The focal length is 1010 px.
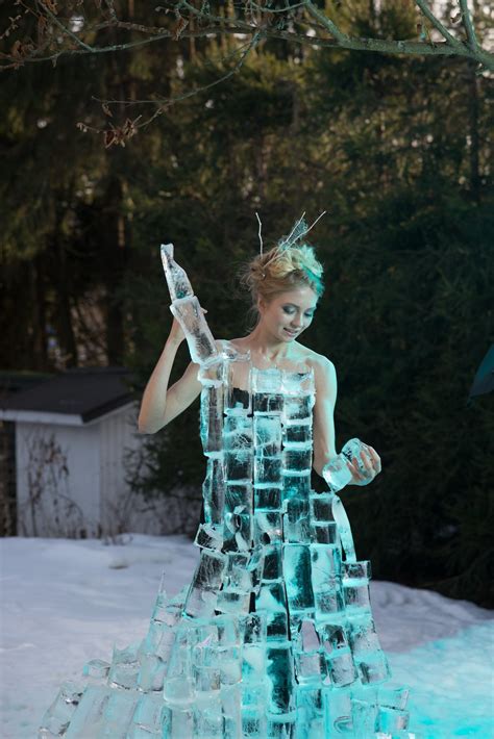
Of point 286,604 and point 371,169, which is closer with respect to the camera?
point 286,604

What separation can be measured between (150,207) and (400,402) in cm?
251

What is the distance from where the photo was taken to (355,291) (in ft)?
21.0

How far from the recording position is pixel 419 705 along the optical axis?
416cm

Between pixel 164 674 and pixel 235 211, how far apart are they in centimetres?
464

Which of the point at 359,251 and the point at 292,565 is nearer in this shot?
the point at 292,565

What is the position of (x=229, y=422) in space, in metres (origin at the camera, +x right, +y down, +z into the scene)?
(-0.06, 0.18, 3.39)

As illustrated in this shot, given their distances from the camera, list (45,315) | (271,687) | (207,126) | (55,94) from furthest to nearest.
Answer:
(45,315) → (55,94) → (207,126) → (271,687)

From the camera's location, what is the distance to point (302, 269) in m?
3.42

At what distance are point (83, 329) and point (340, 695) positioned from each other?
11204 mm

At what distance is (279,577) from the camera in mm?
3354

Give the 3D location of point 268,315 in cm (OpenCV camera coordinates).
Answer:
(7, -18, 346)

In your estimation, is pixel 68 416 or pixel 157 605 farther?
pixel 68 416

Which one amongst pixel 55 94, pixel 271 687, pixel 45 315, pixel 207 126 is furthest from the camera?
pixel 45 315

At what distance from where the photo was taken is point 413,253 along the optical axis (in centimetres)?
625

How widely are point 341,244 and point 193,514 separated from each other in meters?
2.98

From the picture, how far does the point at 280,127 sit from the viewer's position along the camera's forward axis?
768cm

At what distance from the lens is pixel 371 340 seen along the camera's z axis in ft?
21.2

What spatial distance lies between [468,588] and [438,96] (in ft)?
10.4

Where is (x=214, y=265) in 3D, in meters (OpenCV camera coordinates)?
(-0.24, -0.74, 7.28)

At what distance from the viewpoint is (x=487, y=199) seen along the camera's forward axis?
603 centimetres

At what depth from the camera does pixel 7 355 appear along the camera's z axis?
1341 centimetres

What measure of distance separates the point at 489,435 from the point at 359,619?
2.64 m
